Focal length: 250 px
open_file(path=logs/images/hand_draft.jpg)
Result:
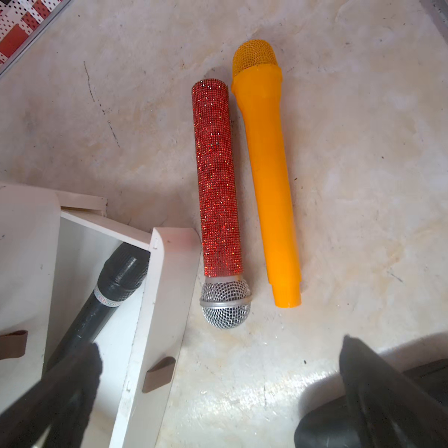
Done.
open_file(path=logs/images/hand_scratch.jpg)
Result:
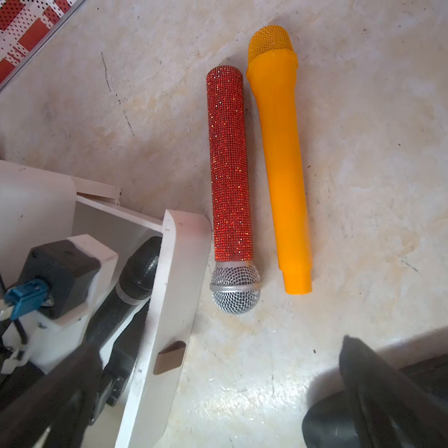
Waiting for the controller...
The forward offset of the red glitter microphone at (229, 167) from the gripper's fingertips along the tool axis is 18.7 cm.
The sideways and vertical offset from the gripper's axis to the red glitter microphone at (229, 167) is 1.0 cm to the right and 1.9 cm up.
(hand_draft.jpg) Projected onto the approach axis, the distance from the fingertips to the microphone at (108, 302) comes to 15.2 cm.
